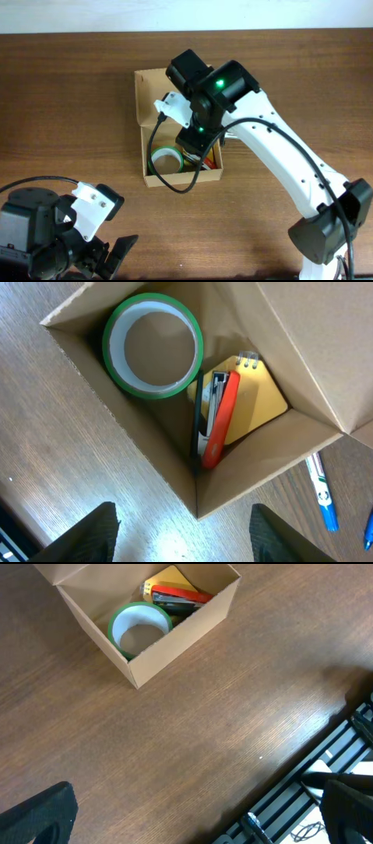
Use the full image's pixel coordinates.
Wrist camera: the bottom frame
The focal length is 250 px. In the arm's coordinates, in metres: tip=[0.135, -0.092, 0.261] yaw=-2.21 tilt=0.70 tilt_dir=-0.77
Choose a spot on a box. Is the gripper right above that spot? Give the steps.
Box: at (178, 642)
Spot straight below the gripper: (179, 773)
Offset right in the picture ≈ -0.008 m
Offset up in the picture ≈ 0.175 m
Picture right, in the arm's axes = (cos(yaw), sin(yaw)) = (cos(-2.21), sin(-2.21)) = (-0.597, -0.803)
Picture up, in the arm's axes = (-sin(yaw), cos(yaw)) = (0.803, -0.597)
Move = offset right * picture right + offset up * picture up = -0.008 * (-0.597, -0.803) + 0.175 * (0.803, -0.597) = (0.145, -0.098) m
Target = tip + move = (0.135, -0.092) + (0.145, -0.098) = (0.280, -0.190) m
Length of the move = sqrt(0.145^2 + (-0.098)^2) = 0.175 m
Lined up (within 0.02 m)? 0.175 >= 0.02, so no
